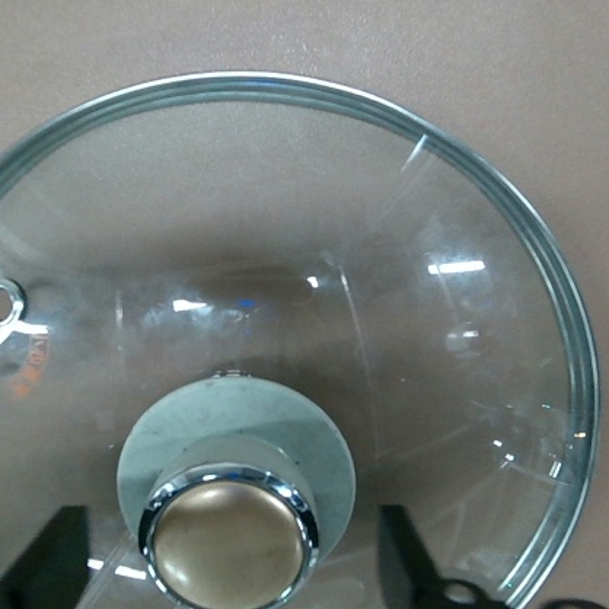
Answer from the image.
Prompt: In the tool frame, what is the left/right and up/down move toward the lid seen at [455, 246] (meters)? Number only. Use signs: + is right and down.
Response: 0.071, -0.081

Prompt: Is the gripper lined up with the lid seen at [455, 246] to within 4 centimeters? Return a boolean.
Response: false

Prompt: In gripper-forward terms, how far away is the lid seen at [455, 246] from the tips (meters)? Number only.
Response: 0.028

